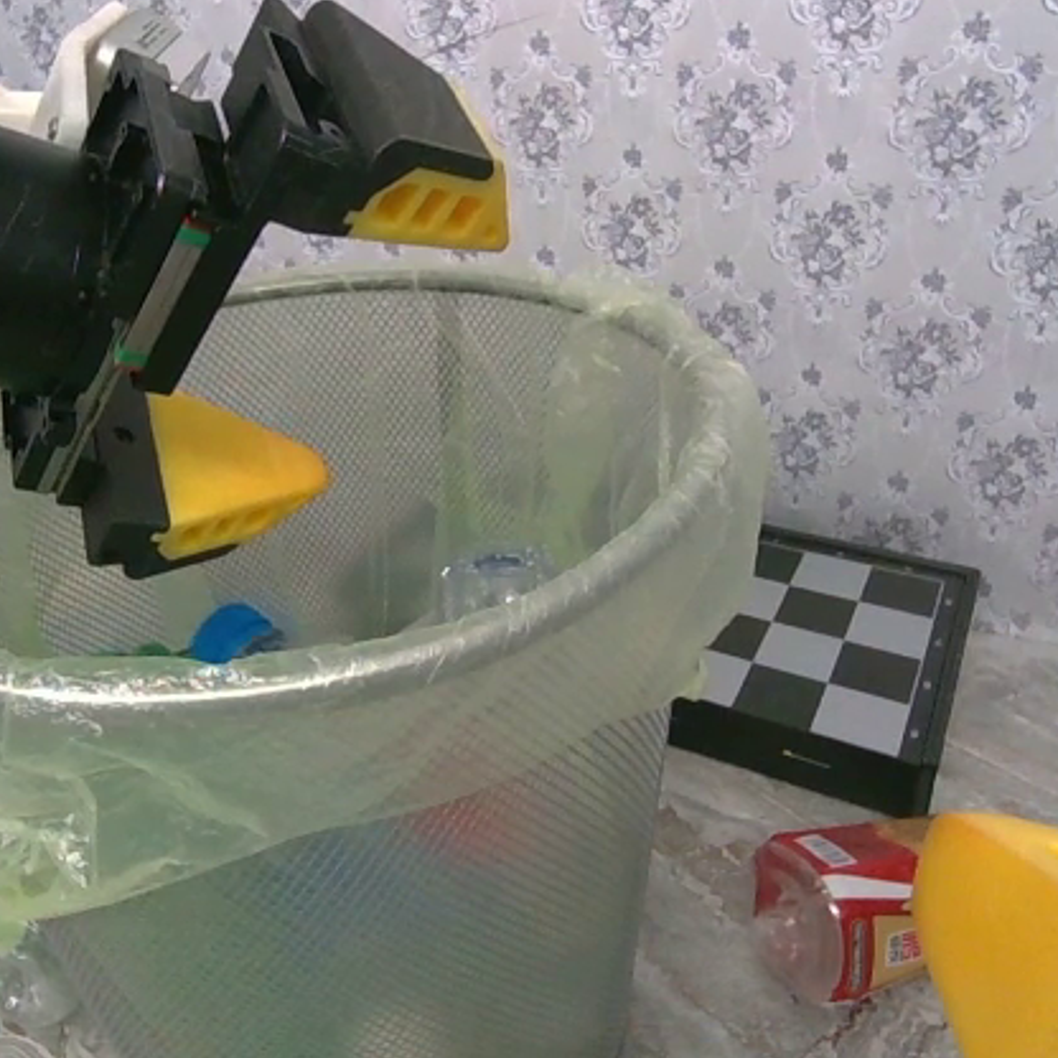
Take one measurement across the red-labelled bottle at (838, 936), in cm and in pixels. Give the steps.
Actual span ~ 6.7 cm
Edges: (838, 827), (838, 1003)
Span in pixels = 1003 - 827 = 176 px
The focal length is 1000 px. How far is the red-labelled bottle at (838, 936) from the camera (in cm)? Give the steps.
Distance from the camera = focal length * actual span / span in pixels = 1000 * 6.7 / 176 = 38.1 cm
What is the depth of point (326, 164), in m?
0.191
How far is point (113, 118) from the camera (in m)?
0.220
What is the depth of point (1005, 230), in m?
0.525
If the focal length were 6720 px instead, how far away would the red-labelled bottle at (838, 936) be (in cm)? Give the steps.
Distance from the camera = focal length * actual span / span in pixels = 6720 * 6.7 / 176 = 255.8 cm
